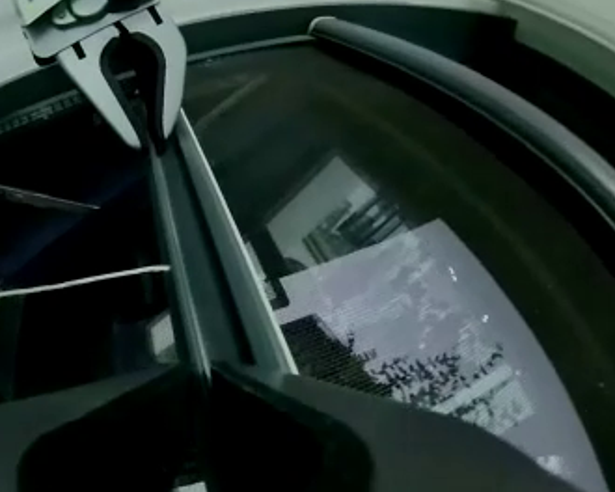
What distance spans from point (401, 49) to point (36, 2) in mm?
352

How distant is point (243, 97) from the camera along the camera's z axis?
26.4 cm

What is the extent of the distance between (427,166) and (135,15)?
0.24 m

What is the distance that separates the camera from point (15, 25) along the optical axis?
178mm

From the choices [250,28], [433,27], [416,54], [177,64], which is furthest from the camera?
[433,27]

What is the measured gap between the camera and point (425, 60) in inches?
10.95

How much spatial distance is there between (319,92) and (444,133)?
127 millimetres

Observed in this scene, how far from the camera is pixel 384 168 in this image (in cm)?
21.4

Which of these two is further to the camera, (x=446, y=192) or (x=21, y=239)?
(x=21, y=239)

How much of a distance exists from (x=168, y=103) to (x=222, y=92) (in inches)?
4.44

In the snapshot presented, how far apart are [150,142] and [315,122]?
0.14m

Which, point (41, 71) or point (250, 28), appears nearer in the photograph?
point (41, 71)

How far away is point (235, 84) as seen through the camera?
0.28 meters

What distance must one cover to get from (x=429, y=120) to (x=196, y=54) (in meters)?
0.31

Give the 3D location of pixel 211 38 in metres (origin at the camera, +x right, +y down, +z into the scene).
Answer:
(-0.119, -0.308, 0.337)

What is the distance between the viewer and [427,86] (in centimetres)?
28.0

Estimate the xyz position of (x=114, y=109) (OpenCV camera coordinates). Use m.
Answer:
(-0.131, -0.100, 0.154)

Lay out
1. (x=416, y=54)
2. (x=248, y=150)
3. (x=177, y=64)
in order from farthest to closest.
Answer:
1. (x=416, y=54)
2. (x=248, y=150)
3. (x=177, y=64)

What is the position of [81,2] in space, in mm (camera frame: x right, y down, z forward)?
(-124, -154, 98)

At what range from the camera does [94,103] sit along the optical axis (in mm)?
144

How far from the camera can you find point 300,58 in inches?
13.44

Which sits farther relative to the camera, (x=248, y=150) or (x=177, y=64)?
(x=248, y=150)

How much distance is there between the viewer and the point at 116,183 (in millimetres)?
397
